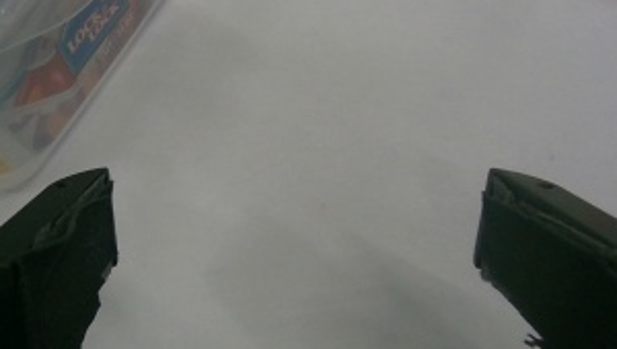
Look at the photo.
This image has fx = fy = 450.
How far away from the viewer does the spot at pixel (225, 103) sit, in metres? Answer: approx. 0.162 metres
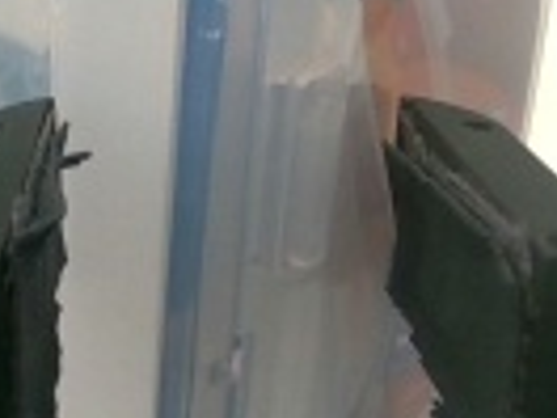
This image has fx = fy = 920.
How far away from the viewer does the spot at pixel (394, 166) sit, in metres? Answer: approx. 0.100 metres
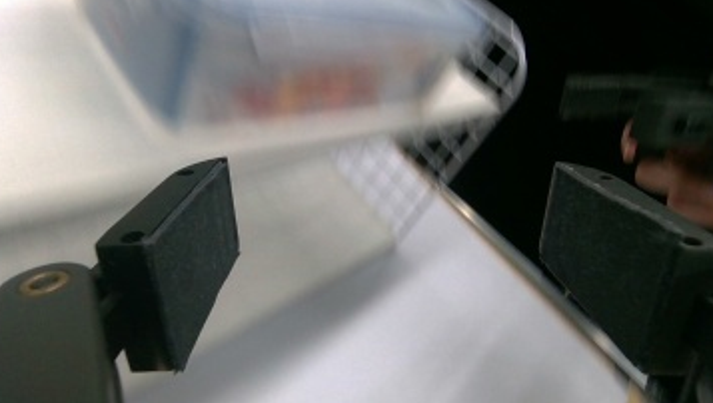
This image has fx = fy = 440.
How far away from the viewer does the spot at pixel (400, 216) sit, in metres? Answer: approx. 0.535 metres
